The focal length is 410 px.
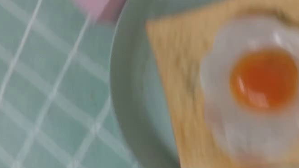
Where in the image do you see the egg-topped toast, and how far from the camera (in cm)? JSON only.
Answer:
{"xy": [179, 85], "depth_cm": 25.4}

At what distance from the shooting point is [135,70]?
28.4 centimetres

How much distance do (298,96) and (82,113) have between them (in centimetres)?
17.6

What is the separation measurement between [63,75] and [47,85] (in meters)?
0.02

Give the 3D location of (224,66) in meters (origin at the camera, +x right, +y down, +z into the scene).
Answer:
(0.042, -0.010, 0.231)

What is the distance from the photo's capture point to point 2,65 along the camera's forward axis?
0.37 m

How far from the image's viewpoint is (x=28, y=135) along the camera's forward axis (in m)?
0.36

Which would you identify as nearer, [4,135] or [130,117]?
[130,117]

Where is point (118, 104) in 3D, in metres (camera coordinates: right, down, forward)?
(-0.021, 0.014, 0.283)

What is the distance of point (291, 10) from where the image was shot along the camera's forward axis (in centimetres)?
21.4

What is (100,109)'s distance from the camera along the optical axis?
31.8cm

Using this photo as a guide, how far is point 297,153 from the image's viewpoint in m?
0.22

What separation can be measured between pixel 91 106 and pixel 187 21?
11.4cm

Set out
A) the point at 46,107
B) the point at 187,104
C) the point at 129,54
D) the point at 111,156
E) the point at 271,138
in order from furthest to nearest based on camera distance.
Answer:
the point at 46,107 > the point at 111,156 > the point at 129,54 > the point at 187,104 > the point at 271,138

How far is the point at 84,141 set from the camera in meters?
0.33

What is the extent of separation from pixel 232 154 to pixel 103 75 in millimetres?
122

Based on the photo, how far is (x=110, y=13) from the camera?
0.27 metres

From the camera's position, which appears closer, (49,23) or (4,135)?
(49,23)
